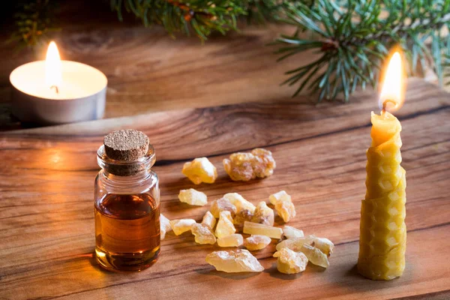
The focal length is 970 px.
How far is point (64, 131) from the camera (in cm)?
45.6
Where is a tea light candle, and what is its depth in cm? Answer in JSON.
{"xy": [58, 91], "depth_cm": 47.5}
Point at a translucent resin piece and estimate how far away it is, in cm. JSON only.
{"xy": [234, 261], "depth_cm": 37.0}
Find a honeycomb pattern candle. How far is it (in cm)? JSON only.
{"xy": [385, 193], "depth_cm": 35.5}
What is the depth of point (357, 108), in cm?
49.2
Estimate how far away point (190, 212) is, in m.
0.407
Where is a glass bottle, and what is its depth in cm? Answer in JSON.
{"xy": [127, 212], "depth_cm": 36.8}
